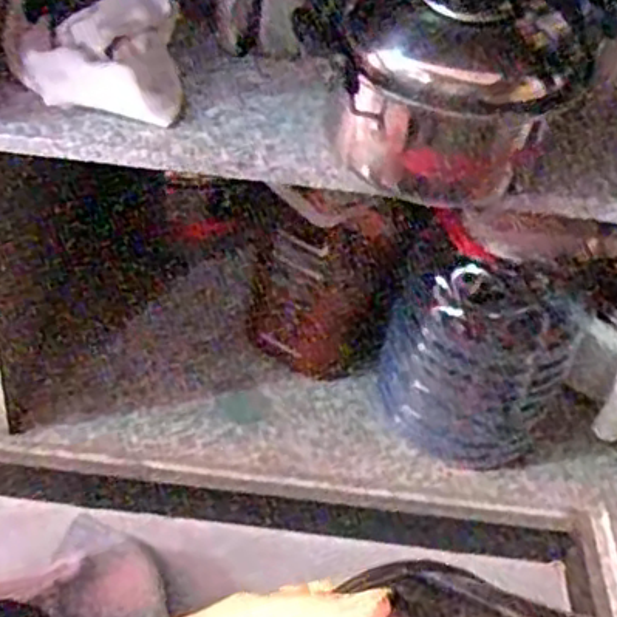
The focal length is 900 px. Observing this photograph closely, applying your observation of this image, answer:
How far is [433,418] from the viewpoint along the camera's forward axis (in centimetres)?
91.6

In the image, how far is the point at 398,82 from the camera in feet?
1.796

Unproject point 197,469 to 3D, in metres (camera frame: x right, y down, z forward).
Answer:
(-0.108, 0.151, 0.871)

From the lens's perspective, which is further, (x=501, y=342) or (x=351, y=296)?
(x=351, y=296)

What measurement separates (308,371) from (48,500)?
0.286 m

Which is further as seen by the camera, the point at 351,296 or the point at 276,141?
the point at 351,296

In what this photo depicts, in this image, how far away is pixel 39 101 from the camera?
620 millimetres

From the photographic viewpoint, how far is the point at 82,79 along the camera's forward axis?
0.609 m

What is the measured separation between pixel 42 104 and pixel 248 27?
168 millimetres

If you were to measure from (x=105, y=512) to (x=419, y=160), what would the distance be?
507mm

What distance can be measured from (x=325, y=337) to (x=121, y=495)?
0.830 feet

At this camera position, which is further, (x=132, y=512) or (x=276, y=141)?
(x=132, y=512)

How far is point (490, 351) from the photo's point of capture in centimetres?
79.7

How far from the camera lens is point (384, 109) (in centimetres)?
55.7

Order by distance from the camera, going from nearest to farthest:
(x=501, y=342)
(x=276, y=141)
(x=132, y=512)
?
(x=276, y=141)
(x=501, y=342)
(x=132, y=512)

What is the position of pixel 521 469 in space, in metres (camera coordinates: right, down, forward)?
(0.200, 0.149, 0.896)

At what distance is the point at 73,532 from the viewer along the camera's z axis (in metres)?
0.888

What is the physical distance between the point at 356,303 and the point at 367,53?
0.379m

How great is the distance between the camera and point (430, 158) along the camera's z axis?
0.575 metres

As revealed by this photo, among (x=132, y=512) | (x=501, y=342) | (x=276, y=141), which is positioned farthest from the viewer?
(x=132, y=512)

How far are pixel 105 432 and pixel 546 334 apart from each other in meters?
0.415

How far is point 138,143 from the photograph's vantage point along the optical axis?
1.982 ft

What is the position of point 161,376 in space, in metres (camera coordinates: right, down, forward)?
(-0.154, 0.069, 0.934)
